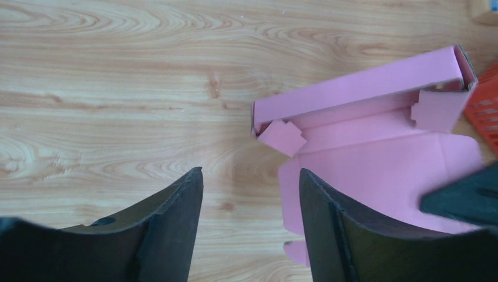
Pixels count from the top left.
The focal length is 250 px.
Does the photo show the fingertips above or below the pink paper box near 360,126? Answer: In the photo, the fingertips are below the pink paper box near 360,126.
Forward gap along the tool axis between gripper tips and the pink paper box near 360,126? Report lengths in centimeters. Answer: The pink paper box near 360,126 is 6 cm ahead.
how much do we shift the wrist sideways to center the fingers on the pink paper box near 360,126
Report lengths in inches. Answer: Maybe 4 in to the right.
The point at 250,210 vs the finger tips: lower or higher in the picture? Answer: The point at 250,210 is lower in the picture.
